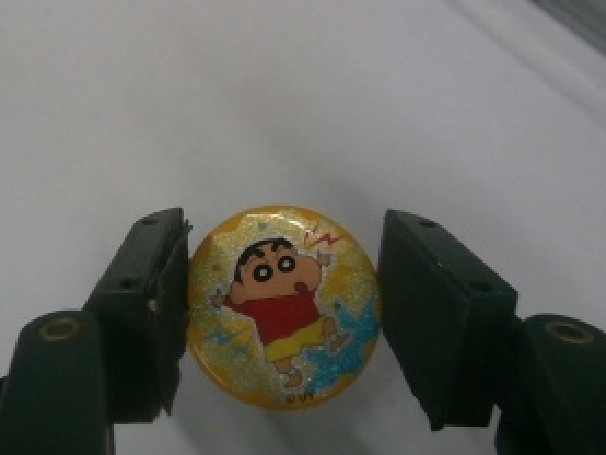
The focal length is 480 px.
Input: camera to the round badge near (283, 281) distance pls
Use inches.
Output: 3.4 inches.
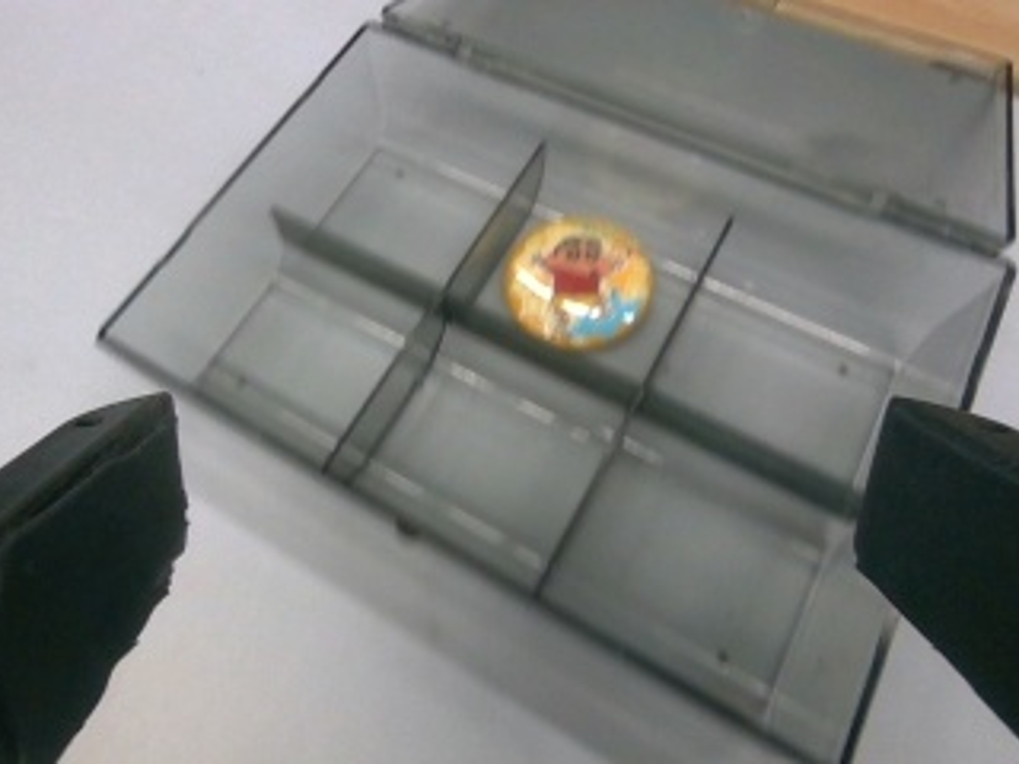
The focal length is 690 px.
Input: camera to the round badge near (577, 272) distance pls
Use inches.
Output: 8.2 inches.
